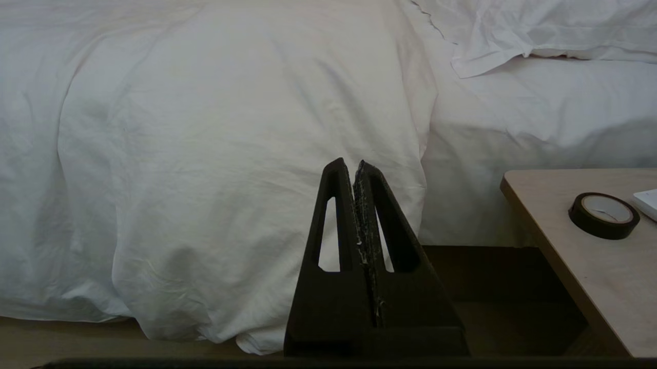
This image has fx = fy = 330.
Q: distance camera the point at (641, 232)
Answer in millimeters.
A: About 332 mm.
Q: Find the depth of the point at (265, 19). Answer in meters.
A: Approximately 0.460 m.
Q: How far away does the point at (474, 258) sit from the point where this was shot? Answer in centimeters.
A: Roughly 73.9 cm from the viewpoint.
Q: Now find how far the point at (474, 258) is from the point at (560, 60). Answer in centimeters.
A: Roughly 42.4 cm.
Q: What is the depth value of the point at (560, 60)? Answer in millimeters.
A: That's 522 mm.
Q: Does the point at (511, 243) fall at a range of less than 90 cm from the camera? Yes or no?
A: Yes
